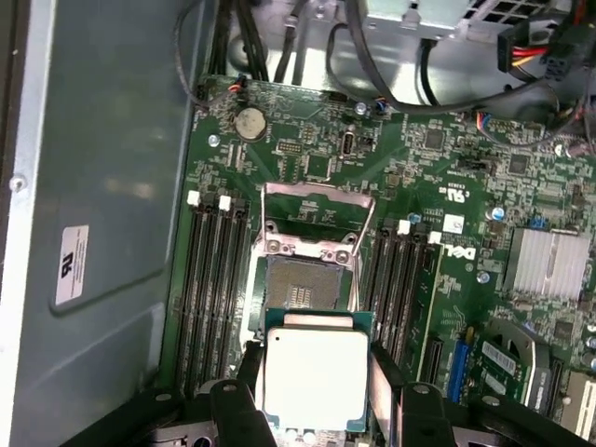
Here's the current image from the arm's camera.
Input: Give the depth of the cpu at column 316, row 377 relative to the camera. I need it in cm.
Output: Estimated at 14.8 centimetres.
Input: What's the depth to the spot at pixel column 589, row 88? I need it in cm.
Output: Somewhere near 23.3 centimetres.
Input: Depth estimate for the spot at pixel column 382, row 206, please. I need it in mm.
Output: Estimated at 250 millimetres.
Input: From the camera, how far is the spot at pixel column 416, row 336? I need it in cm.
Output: That's 23.6 centimetres.
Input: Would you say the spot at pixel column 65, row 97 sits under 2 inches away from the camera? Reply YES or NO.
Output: NO.
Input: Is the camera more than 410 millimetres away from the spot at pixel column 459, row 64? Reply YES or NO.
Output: NO.
